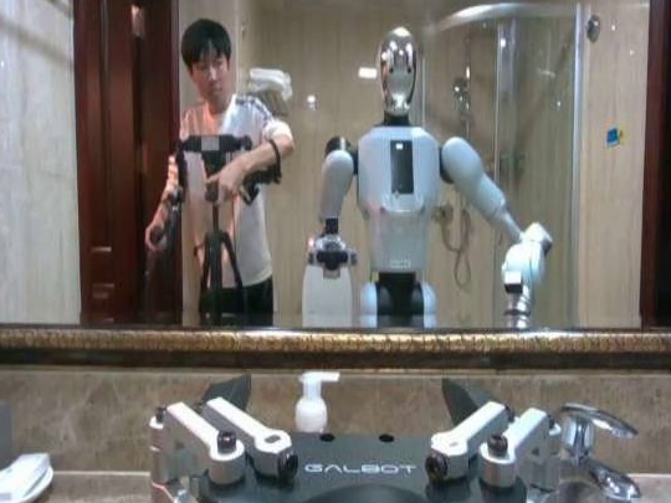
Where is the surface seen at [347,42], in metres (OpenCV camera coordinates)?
(0.085, -1.181, 3.015)

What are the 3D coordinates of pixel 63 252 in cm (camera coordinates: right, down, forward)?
(-81.0, 0.2, 116.7)

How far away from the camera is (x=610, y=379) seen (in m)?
0.660

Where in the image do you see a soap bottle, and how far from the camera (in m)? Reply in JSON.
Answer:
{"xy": [313, 401], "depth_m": 0.545}

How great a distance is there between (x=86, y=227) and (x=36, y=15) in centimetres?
46.7

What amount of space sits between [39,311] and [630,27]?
2.616 metres

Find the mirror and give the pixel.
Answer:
(334, 138)

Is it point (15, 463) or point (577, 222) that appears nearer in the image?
point (15, 463)

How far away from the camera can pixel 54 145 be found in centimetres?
112.7

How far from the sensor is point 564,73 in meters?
2.454

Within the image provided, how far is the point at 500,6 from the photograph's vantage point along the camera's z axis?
2384mm

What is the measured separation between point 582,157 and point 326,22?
1890 mm

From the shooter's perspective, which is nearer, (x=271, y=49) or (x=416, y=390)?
(x=416, y=390)

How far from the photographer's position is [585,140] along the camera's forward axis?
2291 mm

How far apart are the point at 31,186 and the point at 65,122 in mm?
208

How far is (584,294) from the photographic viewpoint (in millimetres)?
2258

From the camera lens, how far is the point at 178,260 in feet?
6.475

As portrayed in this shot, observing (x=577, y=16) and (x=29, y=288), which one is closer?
(x=29, y=288)

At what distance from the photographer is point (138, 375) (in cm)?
63.7
